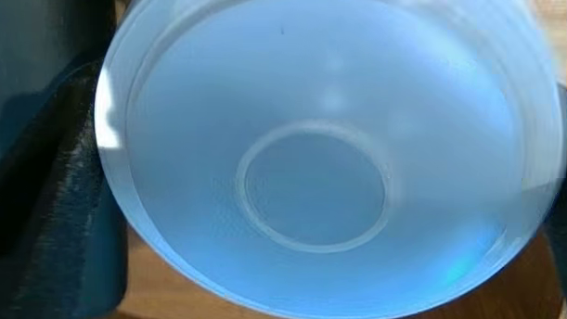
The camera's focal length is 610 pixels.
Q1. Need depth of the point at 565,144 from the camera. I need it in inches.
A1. 3.7 in

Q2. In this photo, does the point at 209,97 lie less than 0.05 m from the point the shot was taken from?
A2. No

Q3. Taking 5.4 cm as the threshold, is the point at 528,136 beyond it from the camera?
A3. Yes

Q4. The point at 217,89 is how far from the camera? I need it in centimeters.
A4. 9.0 cm

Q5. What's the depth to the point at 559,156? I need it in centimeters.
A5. 9.5 cm

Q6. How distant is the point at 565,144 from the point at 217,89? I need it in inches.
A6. 2.1 in

